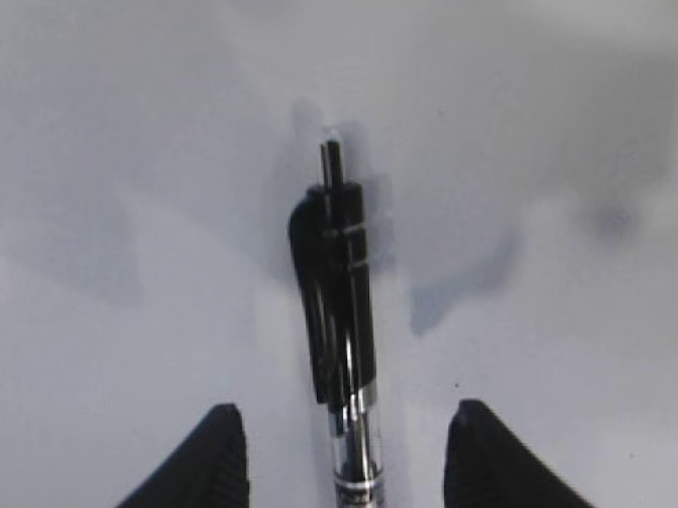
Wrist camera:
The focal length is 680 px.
fingertips to the pen at x=345, y=389 along approach axis (inches): 0.9
